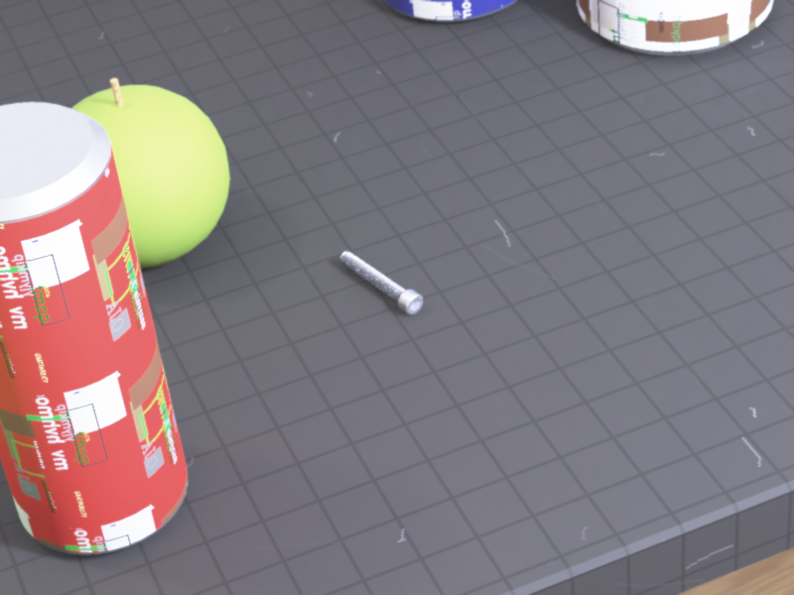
The picture puts point x=65, y=152 at a depth of 0.498 m.
When the can @ x=77, y=344 and the bolt @ x=385, y=285 are compared by distance to the camera, the closer is the can.
The camera's distance to point x=180, y=307 comes out to 0.657 m.
The straight-line distance between the bolt @ x=385, y=285 and point x=37, y=242 is 0.181 m.
The straight-line distance between the can @ x=77, y=344 and point x=65, y=152 is 0.054 m.
Point x=37, y=242 is at a depth of 0.490 m.
